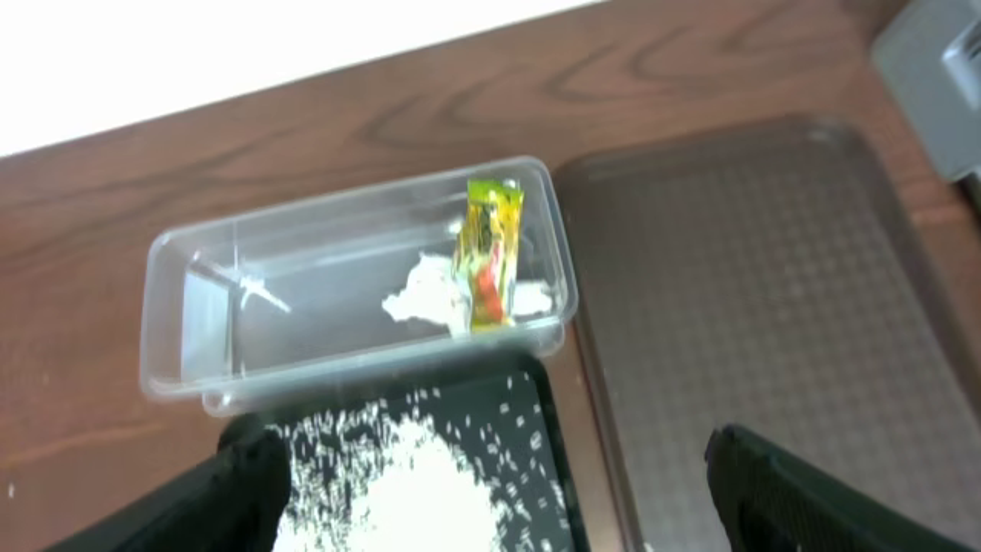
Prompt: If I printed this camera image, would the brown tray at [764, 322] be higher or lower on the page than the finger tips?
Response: higher

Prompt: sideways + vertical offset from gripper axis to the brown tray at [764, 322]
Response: 23.0 centimetres to the right; 14.9 centimetres down

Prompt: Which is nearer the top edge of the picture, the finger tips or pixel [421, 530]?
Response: the finger tips

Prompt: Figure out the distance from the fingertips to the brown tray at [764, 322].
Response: 40.1 centimetres

